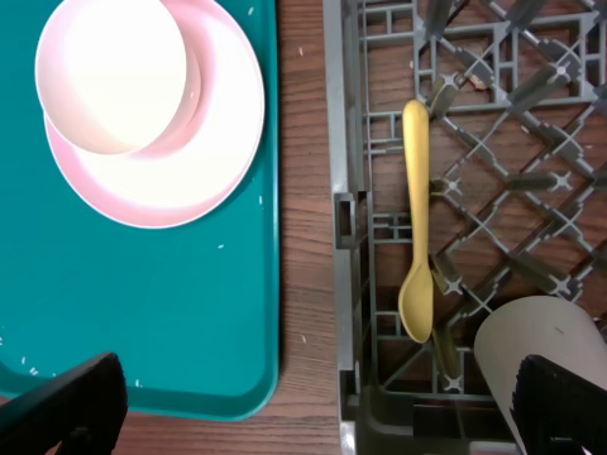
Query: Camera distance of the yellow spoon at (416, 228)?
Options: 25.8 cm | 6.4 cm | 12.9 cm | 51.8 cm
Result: 25.8 cm
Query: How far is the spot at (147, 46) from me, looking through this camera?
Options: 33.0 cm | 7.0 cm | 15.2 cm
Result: 33.0 cm
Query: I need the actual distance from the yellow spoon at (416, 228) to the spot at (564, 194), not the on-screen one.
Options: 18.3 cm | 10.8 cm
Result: 10.8 cm
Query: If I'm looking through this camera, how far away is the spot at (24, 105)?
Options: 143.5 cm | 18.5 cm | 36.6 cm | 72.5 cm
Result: 36.6 cm
